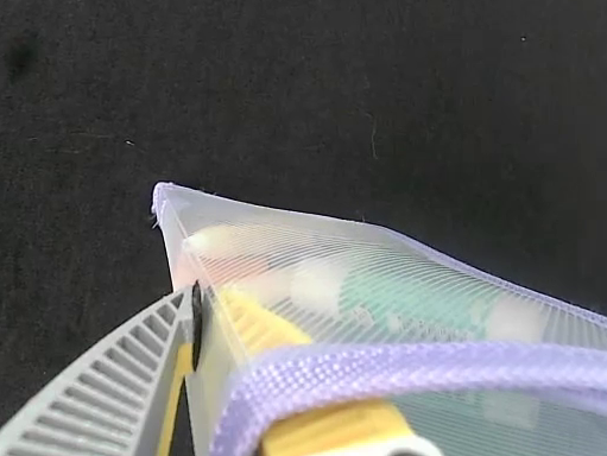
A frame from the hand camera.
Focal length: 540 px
What's the camera's distance to the surface at (264, 229)? Roughly is fine. Answer in a sentence.
Answer:
The camera is 26 cm from the surface at (264, 229).
What's the camera's distance to the surface at (429, 377)? Roughly is fine. Answer in a sentence.
Answer:
The camera is 10 cm from the surface at (429, 377).
What's the camera's distance to the surface at (109, 356)? Roughly is fine. Answer in a sentence.
Answer:
The camera is 10 cm from the surface at (109, 356).
